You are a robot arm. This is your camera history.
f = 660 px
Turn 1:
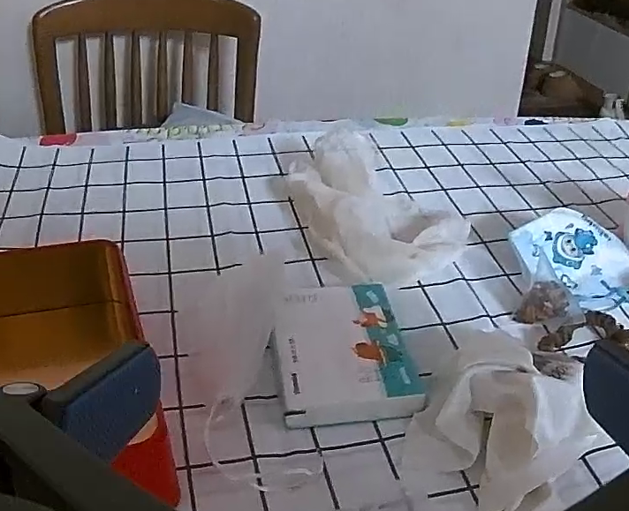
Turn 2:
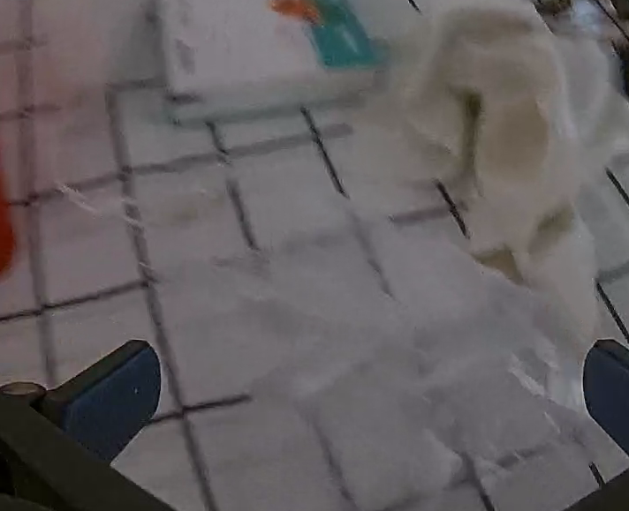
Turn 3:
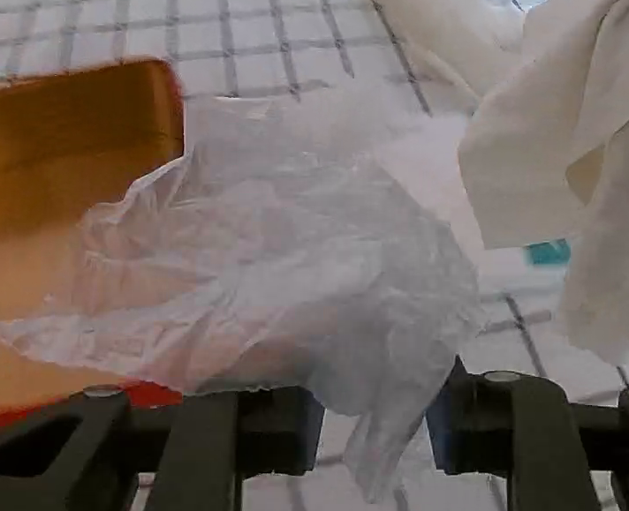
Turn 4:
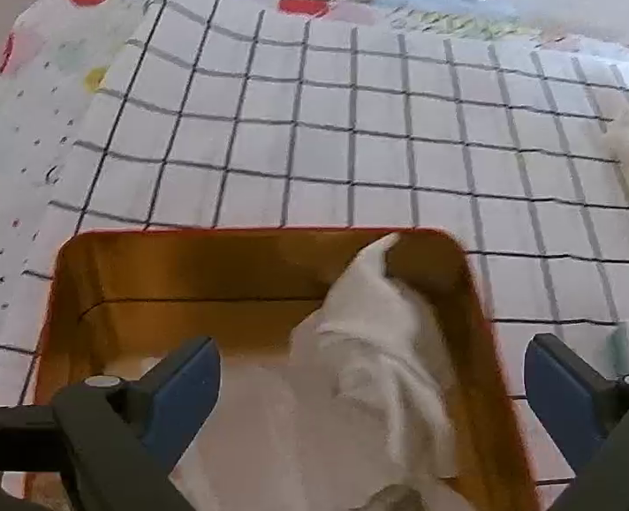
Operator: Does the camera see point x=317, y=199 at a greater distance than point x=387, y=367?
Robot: Yes
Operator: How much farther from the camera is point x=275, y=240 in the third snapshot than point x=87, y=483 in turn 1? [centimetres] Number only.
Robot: 6.1
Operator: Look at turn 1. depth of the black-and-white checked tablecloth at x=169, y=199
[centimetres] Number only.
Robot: 59.6
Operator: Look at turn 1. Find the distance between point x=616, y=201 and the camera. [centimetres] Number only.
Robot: 63.9
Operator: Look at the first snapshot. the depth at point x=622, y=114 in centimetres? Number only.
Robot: 265.7
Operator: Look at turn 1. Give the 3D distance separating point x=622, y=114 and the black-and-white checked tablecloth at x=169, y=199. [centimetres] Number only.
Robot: 260.5
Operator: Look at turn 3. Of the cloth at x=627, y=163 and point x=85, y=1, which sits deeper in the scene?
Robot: point x=85, y=1
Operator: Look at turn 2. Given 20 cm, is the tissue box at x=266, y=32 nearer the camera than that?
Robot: No
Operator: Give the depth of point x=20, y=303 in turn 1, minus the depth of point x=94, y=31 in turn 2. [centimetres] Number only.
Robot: 15.3
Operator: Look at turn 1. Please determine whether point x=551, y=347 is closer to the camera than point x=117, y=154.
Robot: Yes
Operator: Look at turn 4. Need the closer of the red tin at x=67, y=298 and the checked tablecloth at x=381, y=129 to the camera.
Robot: red tin
